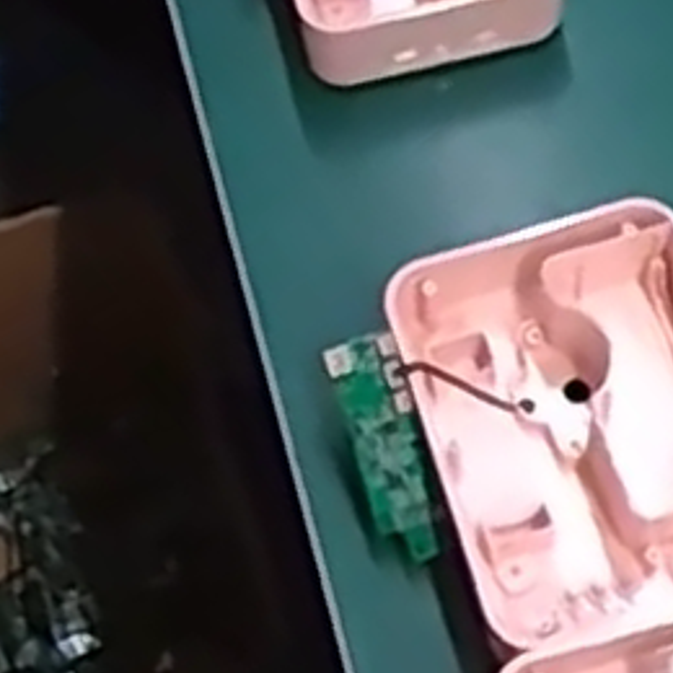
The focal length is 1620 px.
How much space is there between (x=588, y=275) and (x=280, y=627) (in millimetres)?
656

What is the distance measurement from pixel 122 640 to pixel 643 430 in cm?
75.1

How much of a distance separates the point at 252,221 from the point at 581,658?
0.201 metres

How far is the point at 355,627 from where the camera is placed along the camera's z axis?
533 millimetres

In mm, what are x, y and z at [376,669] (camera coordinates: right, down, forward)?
(13, 105, 527)

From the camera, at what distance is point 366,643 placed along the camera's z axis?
1.740 ft

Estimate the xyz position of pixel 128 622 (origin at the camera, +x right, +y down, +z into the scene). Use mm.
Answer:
(-151, 205, 1191)

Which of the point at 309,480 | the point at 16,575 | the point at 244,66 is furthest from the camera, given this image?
the point at 16,575

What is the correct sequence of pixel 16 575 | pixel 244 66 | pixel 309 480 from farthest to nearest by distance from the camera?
pixel 16 575 → pixel 244 66 → pixel 309 480

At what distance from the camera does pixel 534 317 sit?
21.13 inches

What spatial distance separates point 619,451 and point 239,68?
0.706 feet

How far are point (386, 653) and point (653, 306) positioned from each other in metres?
0.142

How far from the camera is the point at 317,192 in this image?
1.970 ft

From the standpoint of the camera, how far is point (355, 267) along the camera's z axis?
1.936 feet

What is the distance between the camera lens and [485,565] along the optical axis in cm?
51.2

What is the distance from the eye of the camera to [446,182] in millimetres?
592

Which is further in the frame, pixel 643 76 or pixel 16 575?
pixel 16 575

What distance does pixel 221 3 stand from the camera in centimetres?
62.0

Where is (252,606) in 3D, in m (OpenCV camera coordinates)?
(-0.059, 0.188, 1.153)

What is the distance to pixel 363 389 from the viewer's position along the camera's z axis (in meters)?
0.512

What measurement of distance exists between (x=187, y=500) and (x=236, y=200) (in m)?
0.620

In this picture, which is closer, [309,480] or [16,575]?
[309,480]

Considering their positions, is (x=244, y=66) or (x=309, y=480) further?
(x=244, y=66)
